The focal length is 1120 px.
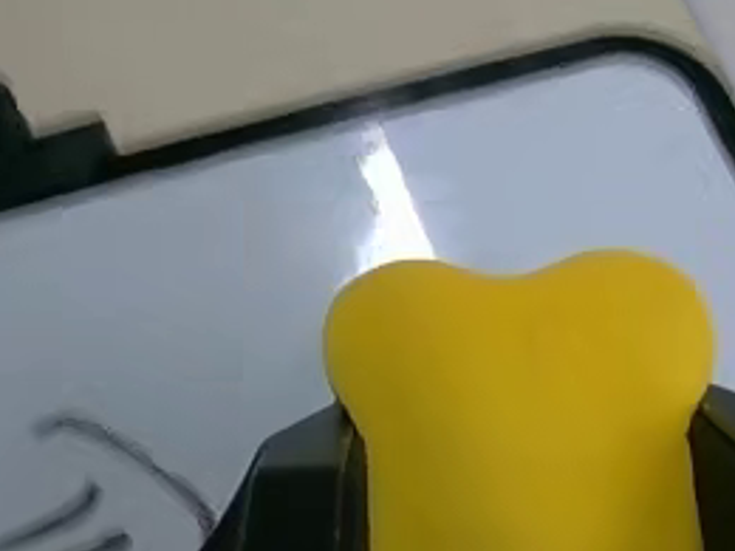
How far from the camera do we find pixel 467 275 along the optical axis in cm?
10.1

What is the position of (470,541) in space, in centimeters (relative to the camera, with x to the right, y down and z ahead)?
(0.8, 2.1, 8.7)

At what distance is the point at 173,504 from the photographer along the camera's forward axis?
0.126 m

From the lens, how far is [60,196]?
0.141m

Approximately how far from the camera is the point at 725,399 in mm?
95

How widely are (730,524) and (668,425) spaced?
1.2cm

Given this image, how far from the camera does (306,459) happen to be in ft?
0.286

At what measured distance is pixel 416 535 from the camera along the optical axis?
8.7 centimetres

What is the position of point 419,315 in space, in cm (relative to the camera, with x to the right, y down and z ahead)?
(0.5, 0.4, 9.8)

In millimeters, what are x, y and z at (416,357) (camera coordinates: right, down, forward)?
(4, 7, 96)

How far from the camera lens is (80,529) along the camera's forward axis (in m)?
0.125

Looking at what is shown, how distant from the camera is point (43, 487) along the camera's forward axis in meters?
0.127

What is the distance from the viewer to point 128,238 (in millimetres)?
137
